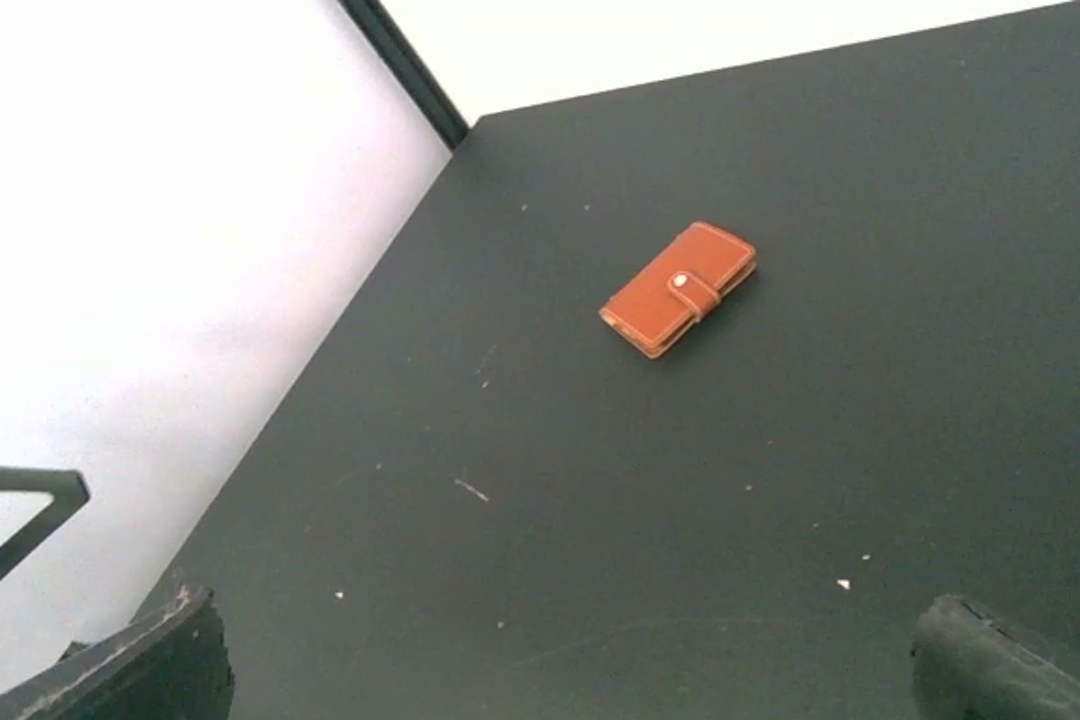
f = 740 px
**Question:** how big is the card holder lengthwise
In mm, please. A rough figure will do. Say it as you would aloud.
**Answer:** One hundred eight millimetres

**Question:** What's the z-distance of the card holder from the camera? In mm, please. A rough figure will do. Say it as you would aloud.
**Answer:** Five hundred thirty-one millimetres

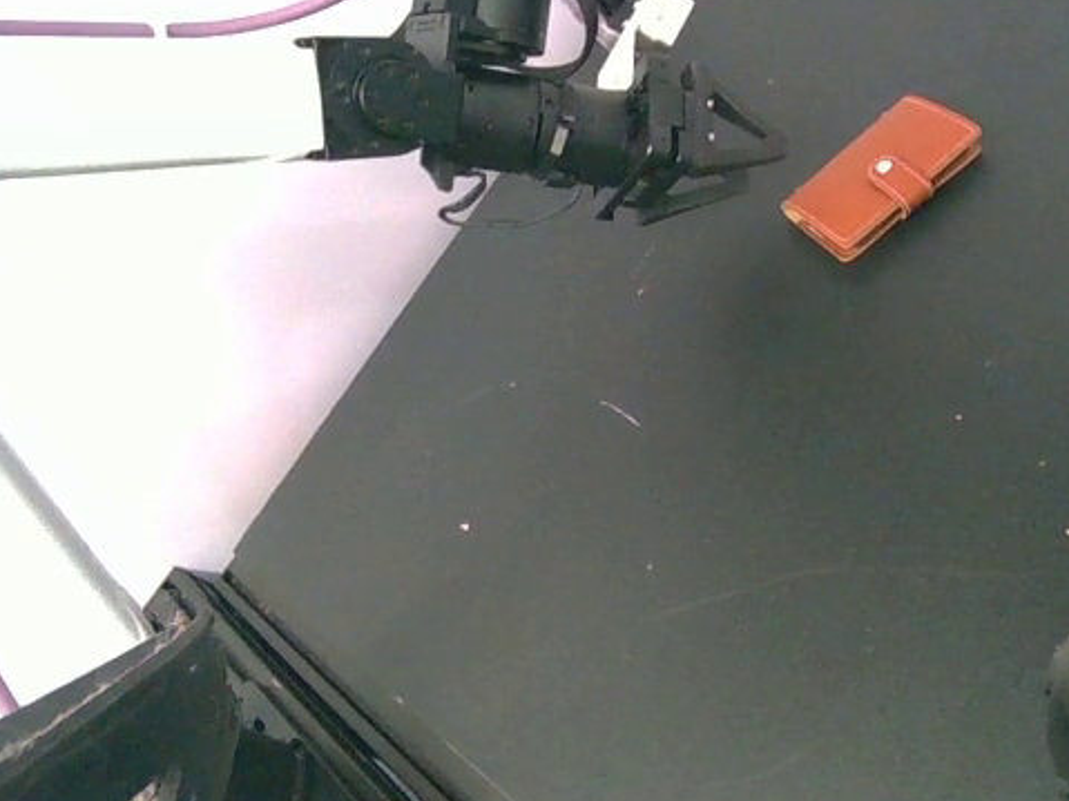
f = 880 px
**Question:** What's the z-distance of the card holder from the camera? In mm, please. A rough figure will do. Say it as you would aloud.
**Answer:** Five hundred fourteen millimetres

